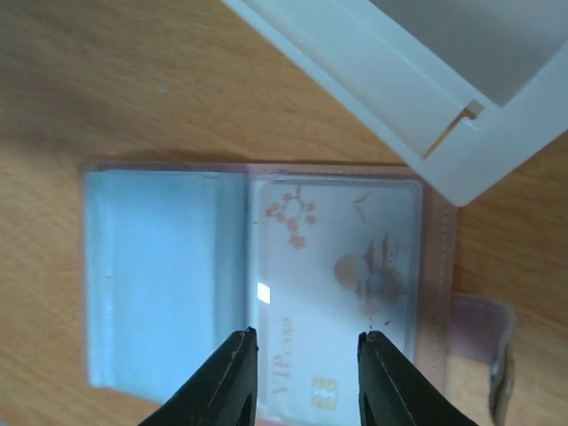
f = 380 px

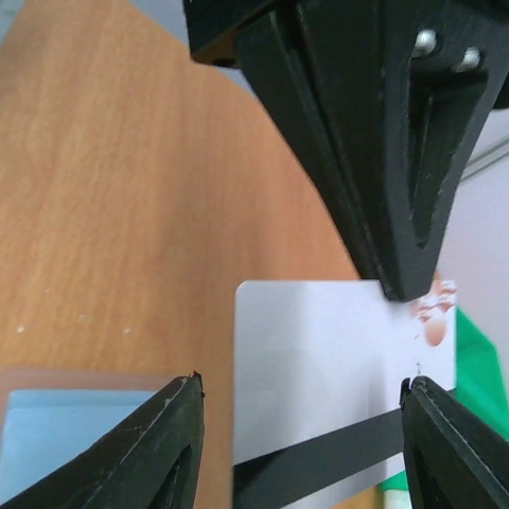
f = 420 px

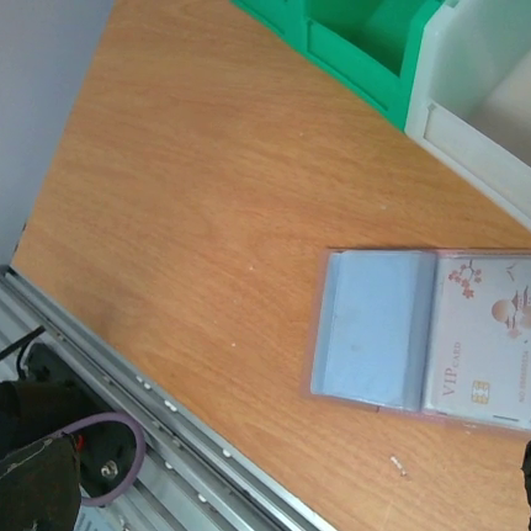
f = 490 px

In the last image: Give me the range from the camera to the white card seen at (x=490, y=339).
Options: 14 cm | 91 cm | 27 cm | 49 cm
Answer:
27 cm
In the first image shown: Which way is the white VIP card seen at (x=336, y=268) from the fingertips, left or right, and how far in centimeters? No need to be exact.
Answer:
right by 1 cm
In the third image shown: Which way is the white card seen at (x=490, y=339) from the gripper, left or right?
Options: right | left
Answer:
right
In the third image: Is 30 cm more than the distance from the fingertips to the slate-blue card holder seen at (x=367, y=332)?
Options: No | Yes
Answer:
Yes
